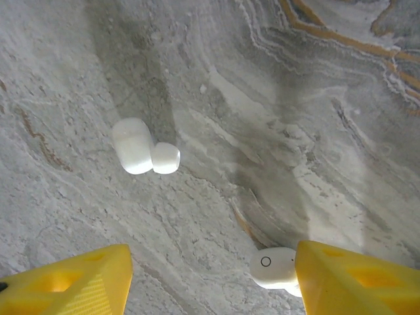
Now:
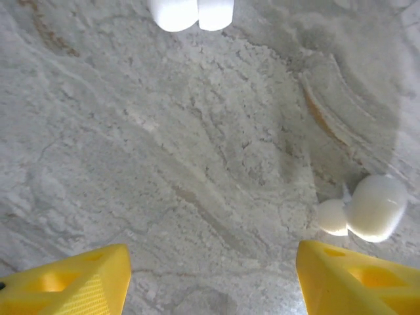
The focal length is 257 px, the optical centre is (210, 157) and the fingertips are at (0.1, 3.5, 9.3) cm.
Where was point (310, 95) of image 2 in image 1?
[238, 213]
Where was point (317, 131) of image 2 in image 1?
[246, 236]
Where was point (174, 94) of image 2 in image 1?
[141, 203]
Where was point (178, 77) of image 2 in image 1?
[144, 192]
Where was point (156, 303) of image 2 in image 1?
out of view
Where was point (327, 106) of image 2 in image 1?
[250, 221]
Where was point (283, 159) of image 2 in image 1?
[223, 253]
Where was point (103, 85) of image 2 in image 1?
[89, 192]
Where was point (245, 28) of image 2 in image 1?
[190, 167]
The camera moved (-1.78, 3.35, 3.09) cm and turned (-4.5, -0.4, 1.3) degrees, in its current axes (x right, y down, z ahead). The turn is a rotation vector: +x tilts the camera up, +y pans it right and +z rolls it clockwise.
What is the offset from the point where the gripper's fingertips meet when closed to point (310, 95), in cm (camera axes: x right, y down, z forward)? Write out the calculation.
In image 1: (238, 213)
Lens distortion: small
With the camera's turn undone = (238, 213) rotated by (4.5, 0.4, -1.3) degrees = (240, 192)
Disparity in y = 192 − 95 = 97 px
Pixels from centre = 192 − 157 = 35 px
Depth = (focal length × move down − pixels from centre × move ahead) / disparity = (257 × 3.35 − 35 × 3.09) / 97 = (860.95 − 108.15) / 97 = 752.8 / 97 = 7.8 cm
Right of the camera = (x − centre x) × depth / focal length = (310 − 210) × 7.8 / 257 = 3.0 cm
Down from the camera = (y − centre y) × depth / focal length = (95 − 157) × 7.8 / 257 = -1.9 cm
Offset = (right, down, depth) − fingertips = (3.0, -1.9, 7.8) − (0.1, 3.5, 9.3) = (2.9, -5.4, -1.5) cm
Between the fingers? no
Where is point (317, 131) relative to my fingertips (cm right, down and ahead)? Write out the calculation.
In image 1: (246, 236)
Lens distortion: small
With the camera's turn undone = (246, 236) rotated by (4.5, 0.4, -1.3) degrees = (249, 214)
Disparity in y = 214 − 131 = 83 px
Pixels from centre = 214 − 157 = 57 px
Depth = (focal length × move down − pixels from centre × move ahead) / disparity = (257 × 3.35 − 57 × 3.09) / 83 = (860.95 − 176.13) / 83 = 684.82 / 83 = 8.3 cm
Right of the camera = (x − centre x) × depth / focal length = (317 − 210) × 8.3 / 257 = 3.5 cm
Down from the camera = (y − centre y) × depth / focal length = (131 − 157) × 8.3 / 257 = -0.8 cm
Offset = (right, down, depth) − fingertips = (3.5, -0.8, 8.3) − (0.1, 3.5, 9.3) = (3.4, -4.3, -1.0) cm
Between the fingers? no
